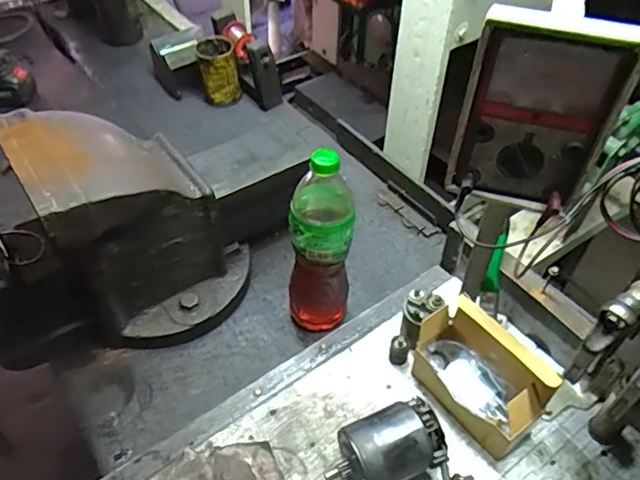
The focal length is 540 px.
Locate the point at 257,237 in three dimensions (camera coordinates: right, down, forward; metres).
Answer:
(-0.096, -0.004, 0.827)

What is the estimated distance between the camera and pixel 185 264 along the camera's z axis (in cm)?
70.8

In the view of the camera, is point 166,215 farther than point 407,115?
No

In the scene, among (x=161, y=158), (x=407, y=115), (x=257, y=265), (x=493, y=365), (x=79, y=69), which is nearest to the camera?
(x=493, y=365)

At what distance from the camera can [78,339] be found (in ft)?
2.224

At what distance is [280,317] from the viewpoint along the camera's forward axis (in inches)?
29.97

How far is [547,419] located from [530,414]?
0.088 metres

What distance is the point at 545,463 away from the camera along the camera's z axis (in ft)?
1.944

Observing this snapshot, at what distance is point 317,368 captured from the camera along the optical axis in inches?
26.55

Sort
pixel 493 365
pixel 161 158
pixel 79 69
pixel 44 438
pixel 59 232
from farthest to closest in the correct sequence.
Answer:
pixel 44 438 > pixel 79 69 > pixel 161 158 > pixel 493 365 > pixel 59 232

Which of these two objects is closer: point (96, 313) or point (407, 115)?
point (96, 313)

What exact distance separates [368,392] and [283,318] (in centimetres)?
17.0

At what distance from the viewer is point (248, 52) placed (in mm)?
1042

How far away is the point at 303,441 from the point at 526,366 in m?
0.257

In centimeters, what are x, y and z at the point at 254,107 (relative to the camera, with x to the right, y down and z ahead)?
(-13.5, -27.2, 110.8)

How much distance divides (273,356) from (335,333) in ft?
0.288

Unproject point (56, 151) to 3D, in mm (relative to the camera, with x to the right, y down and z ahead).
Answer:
(-286, -96, 585)

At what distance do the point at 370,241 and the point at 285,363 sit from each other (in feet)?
0.911

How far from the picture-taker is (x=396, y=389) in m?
0.657

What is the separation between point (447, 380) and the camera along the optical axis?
1.982 feet

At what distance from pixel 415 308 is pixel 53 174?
1.380ft

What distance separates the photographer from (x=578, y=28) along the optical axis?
0.418 meters

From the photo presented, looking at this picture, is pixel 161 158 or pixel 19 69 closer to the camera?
pixel 161 158
